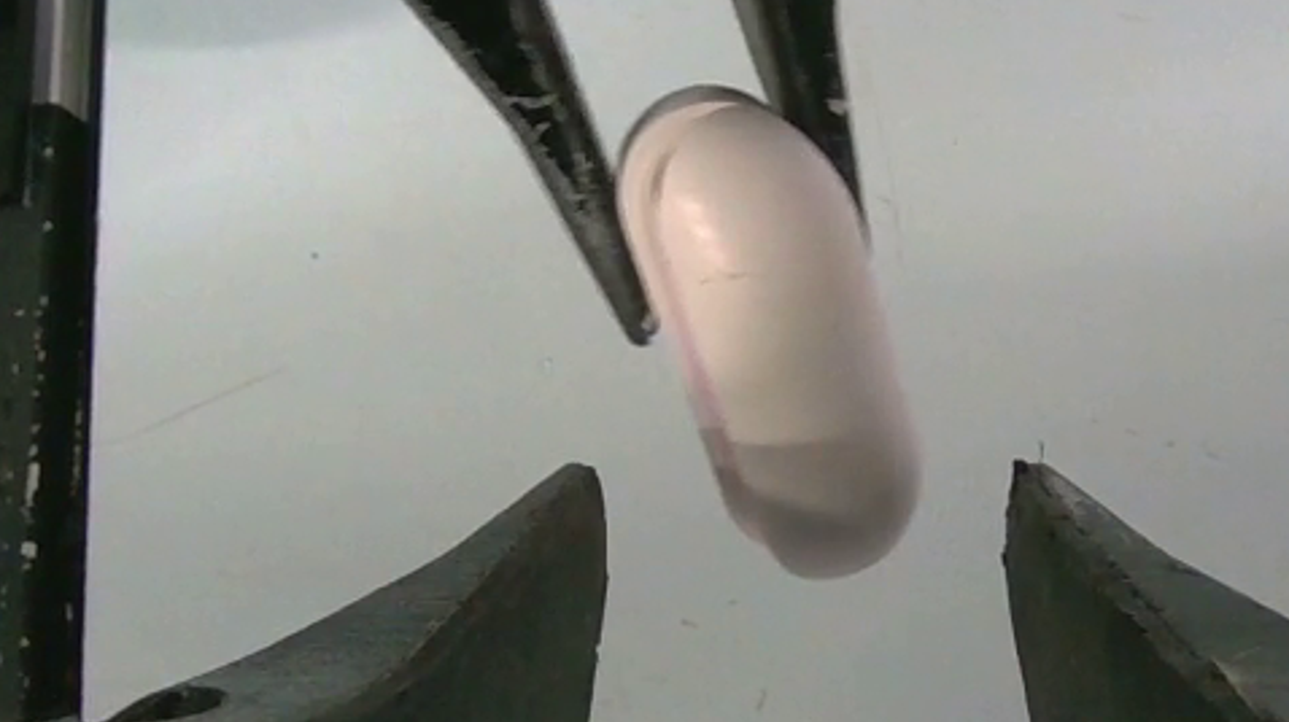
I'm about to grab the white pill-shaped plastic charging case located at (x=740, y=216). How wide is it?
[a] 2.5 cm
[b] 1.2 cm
[a]

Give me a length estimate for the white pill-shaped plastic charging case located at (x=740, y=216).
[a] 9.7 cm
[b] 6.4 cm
[b]

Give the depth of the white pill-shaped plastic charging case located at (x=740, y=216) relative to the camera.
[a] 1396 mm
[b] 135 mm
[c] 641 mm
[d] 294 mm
[b]

